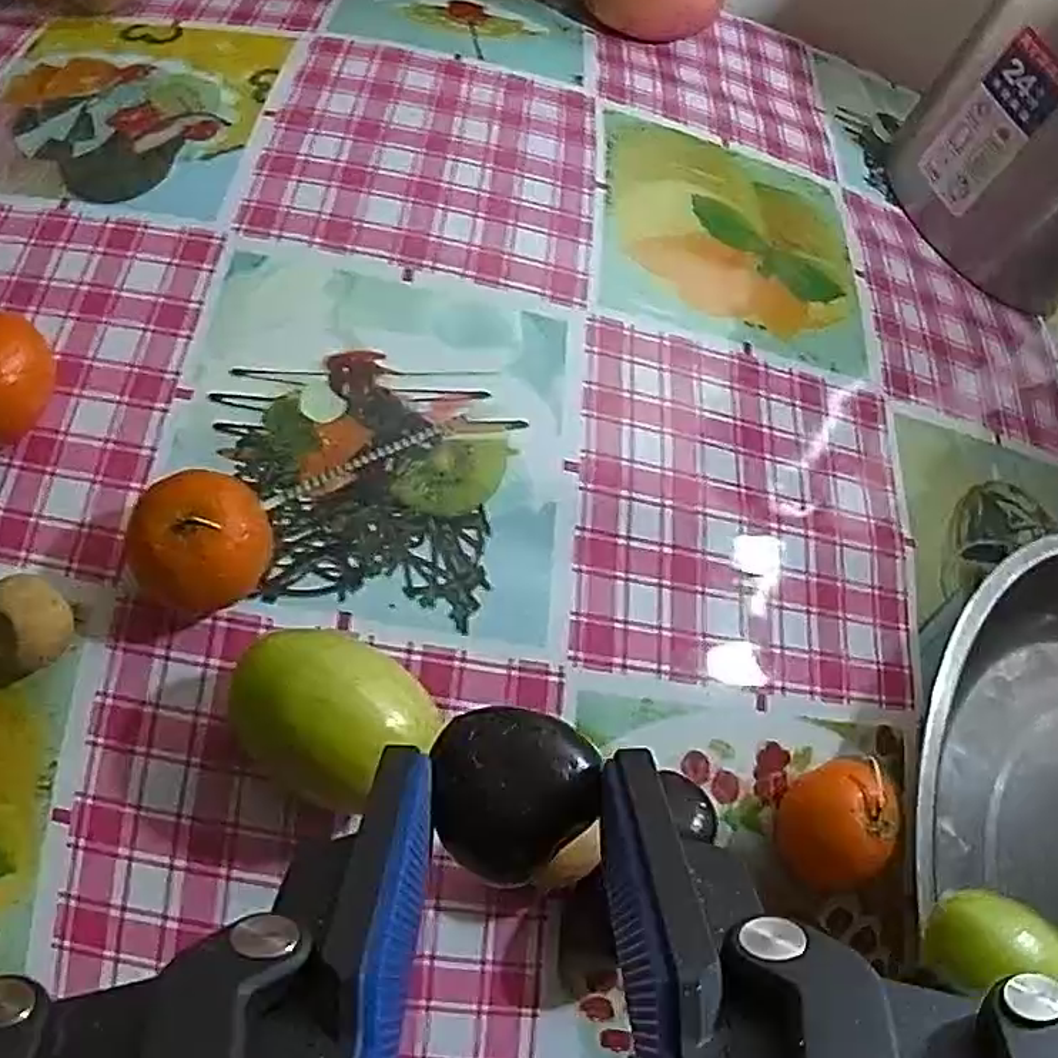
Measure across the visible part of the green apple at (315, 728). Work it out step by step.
Physical size ≈ 3.7 cm
Opposite edges: (277, 781), (374, 649)
Size in the image = sqrt((374 - 277)^2 + (781 - 649)^2) = 164 px
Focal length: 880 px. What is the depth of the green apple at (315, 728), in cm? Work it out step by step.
Distance from the camera = focal length * physical size / size in the image = 880 * 3.7 / 164 = 19.9 cm
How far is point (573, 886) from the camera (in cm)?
20.7
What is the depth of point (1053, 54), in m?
0.273
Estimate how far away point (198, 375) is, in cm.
24.8
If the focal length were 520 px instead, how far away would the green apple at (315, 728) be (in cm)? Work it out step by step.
Distance from the camera = focal length * physical size / size in the image = 520 * 3.7 / 164 = 11.7 cm
